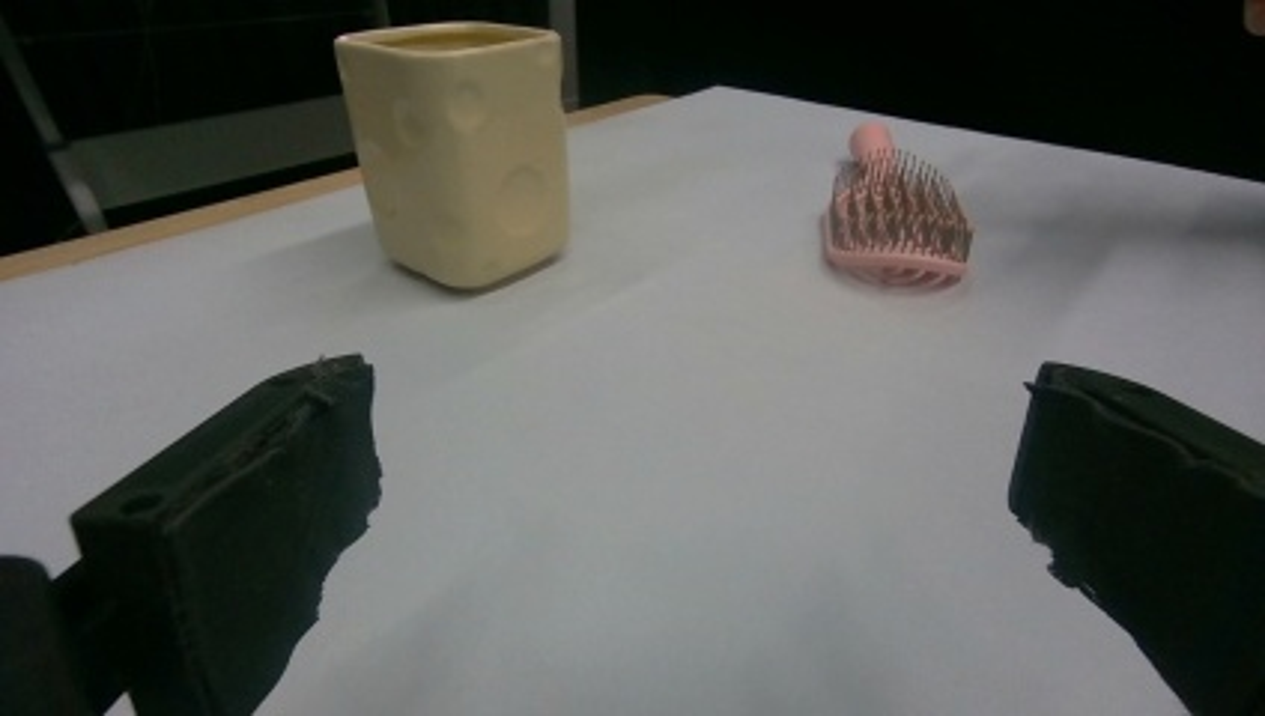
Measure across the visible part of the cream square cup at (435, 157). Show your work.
True span: about 9.7 cm
Edge pixels: (358, 162), (564, 151)
Span in pixels = sqrt((564 - 358)^2 + (162 - 151)^2) = 206 px
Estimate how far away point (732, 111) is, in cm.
62.6
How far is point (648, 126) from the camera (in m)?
0.580
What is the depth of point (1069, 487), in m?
0.073
